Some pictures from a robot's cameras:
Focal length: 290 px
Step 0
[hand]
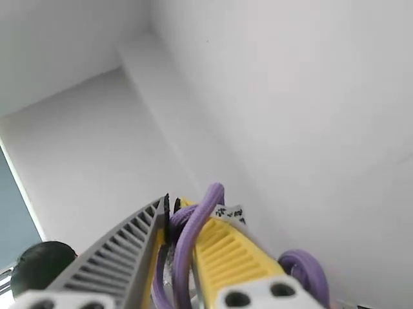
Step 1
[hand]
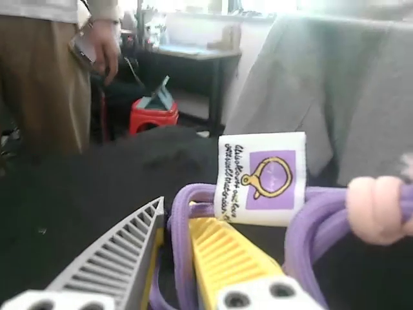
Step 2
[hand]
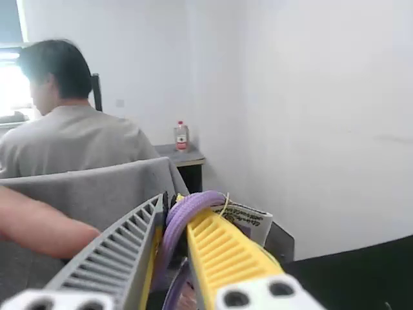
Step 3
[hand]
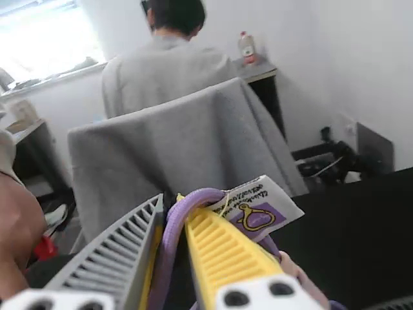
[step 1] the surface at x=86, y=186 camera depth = 0.37 m
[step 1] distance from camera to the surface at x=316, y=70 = 0.56 m
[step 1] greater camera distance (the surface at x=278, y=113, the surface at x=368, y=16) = the surface at x=278, y=113
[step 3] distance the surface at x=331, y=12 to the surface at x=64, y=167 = 2.25 m
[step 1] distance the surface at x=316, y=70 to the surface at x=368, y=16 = 0.12 m
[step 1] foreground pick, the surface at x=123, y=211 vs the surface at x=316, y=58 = the surface at x=123, y=211
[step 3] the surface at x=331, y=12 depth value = 1.50 m
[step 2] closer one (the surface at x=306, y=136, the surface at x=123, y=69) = the surface at x=306, y=136
